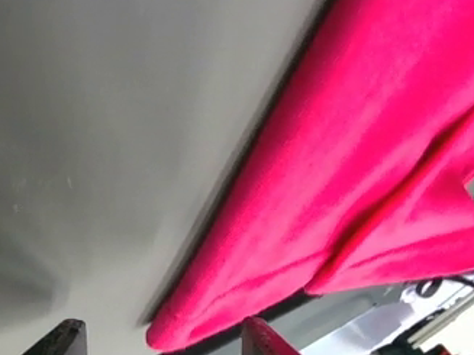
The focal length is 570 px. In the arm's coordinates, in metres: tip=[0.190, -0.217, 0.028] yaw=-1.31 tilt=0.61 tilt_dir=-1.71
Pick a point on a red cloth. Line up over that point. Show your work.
Red cloth: pixel (471, 18)
Where the gripper would land: (122, 271)
Offset right in the image: about 0.090 m
Offset up in the image: about 0.053 m
Image right, in the arm's axes = (cos(yaw), sin(yaw)) = (cos(-1.31), sin(-1.31)) = (0.258, -0.966)
Image up, in the arm's axes = (-sin(yaw), cos(yaw)) = (0.966, 0.258)
Move = offset right * image right + offset up * image up = 0.090 * (0.258, -0.966) + 0.053 * (0.966, 0.258) = (0.074, -0.073) m
New position = tip + move = (0.190, -0.217) + (0.074, -0.073) = (0.264, -0.290) m
Length of the move = sqrt(0.074^2 + (-0.073)^2) = 0.104 m
Already lined up (within 0.02 m)? 0.104 >= 0.02, so no
